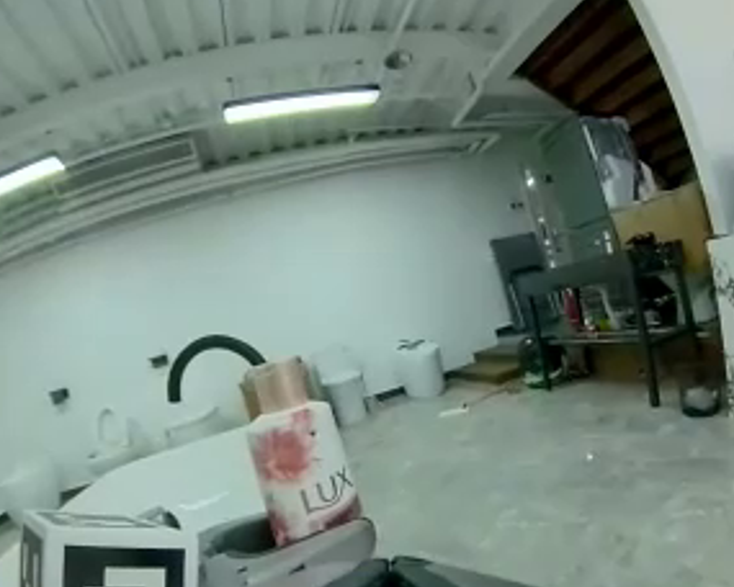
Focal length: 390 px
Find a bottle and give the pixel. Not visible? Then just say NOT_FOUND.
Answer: [300, 464]
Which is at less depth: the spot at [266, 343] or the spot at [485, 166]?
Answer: the spot at [266, 343]
